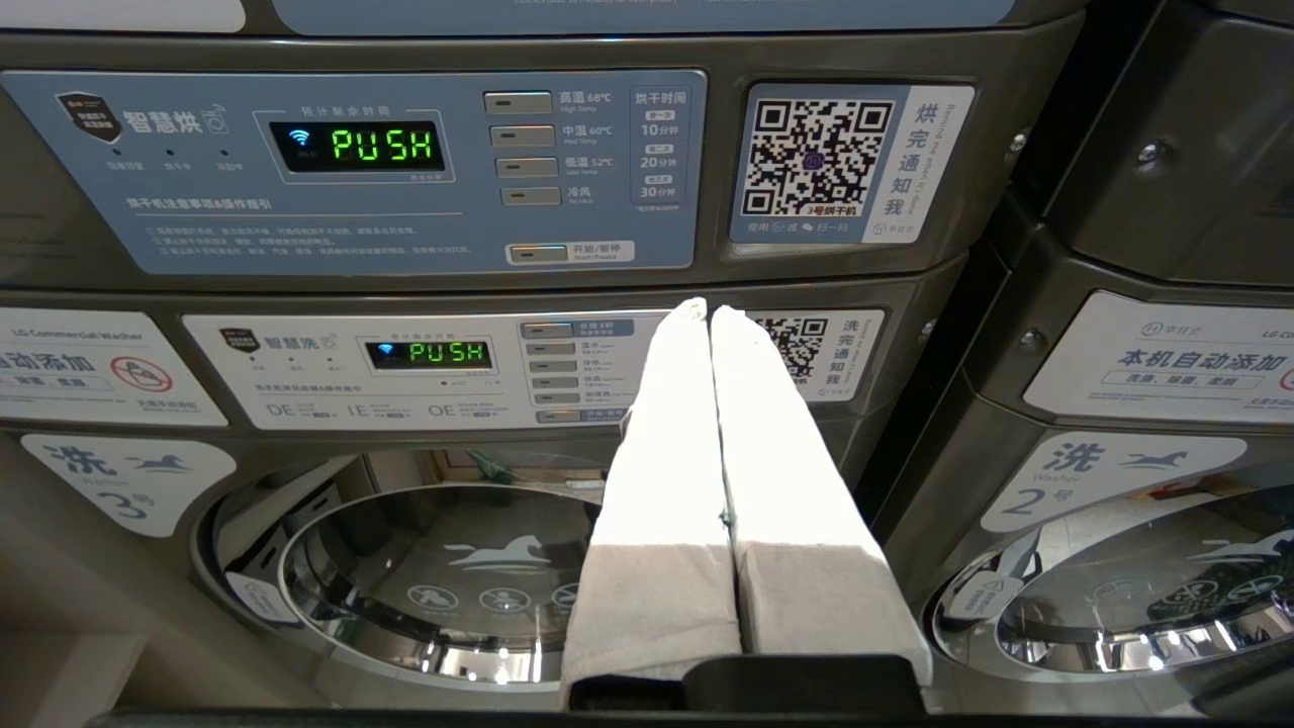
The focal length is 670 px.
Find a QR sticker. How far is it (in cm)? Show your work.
Location: (820, 134)
Edges: (748, 156), (877, 159)
Size in the image = sqrt((877 - 748)^2 + (159 - 156)^2) = 129 px
True size ≈ 6.1 cm
Depth = focal length * true size / size in the image = 670 * 6.1 / 129 = 31.7 cm
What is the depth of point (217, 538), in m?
0.600
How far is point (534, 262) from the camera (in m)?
0.335
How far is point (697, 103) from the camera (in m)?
0.278
